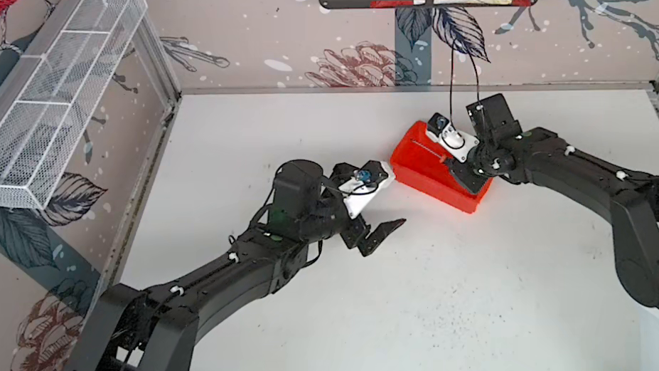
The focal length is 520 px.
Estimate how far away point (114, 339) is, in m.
0.484
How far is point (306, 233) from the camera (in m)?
0.729
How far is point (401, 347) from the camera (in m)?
0.858
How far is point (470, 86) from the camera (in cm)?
127.2
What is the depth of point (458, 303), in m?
0.902
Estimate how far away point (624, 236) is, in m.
0.551
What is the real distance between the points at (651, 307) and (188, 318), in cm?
47.0
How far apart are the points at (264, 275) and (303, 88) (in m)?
0.721
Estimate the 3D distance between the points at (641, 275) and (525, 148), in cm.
23.3
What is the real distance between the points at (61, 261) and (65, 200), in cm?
10.3
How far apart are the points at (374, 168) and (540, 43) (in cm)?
62.8
